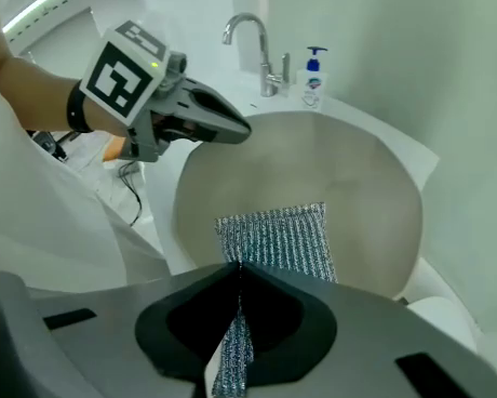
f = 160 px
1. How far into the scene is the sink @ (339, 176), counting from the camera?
About 10.6 in.
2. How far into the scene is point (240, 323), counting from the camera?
About 4.4 in.
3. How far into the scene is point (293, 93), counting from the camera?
About 18.0 in.
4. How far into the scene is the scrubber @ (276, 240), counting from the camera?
About 4.8 in.
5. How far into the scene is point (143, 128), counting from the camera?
About 5.4 in.
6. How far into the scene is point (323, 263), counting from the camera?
About 4.5 in.
